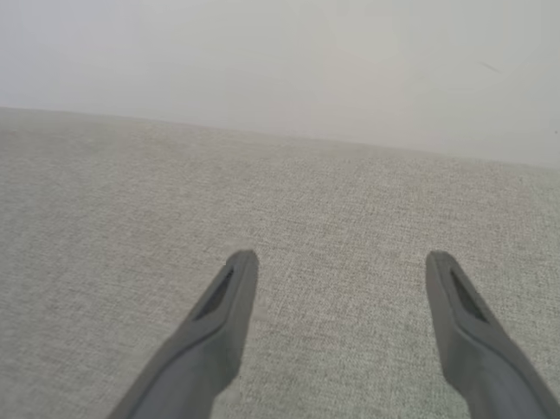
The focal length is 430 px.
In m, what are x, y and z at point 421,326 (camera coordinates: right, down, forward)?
(0.055, 0.045, 0.163)

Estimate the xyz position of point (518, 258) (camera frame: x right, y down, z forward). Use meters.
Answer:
(0.112, 0.024, 0.191)

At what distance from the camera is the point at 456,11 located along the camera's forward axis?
405 millimetres

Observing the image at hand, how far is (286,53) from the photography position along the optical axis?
0.49 meters

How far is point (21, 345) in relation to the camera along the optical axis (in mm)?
176

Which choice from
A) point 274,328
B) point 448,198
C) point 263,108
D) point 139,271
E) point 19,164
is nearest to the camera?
point 274,328

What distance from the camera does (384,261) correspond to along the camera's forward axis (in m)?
0.20

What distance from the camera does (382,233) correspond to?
8.40 inches

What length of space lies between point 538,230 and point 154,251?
19.2 centimetres

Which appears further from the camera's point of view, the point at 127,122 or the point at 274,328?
the point at 127,122

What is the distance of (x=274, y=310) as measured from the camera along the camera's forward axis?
0.18 metres

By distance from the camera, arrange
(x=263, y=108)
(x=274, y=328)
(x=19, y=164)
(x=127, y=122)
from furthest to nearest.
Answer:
(x=263, y=108) → (x=127, y=122) → (x=19, y=164) → (x=274, y=328)

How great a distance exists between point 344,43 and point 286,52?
0.07 m

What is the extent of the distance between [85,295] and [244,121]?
0.40 metres

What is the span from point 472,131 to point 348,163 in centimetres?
25.8

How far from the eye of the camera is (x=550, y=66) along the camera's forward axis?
1.310 ft

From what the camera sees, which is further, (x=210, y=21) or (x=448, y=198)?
(x=210, y=21)

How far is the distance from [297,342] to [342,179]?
125mm

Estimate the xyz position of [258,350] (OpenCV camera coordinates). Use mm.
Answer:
(-7, 52, 162)

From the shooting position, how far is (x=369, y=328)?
6.49 inches

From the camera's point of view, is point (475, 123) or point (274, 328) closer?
point (274, 328)

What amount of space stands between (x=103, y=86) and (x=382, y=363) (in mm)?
576

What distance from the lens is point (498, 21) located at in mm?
395
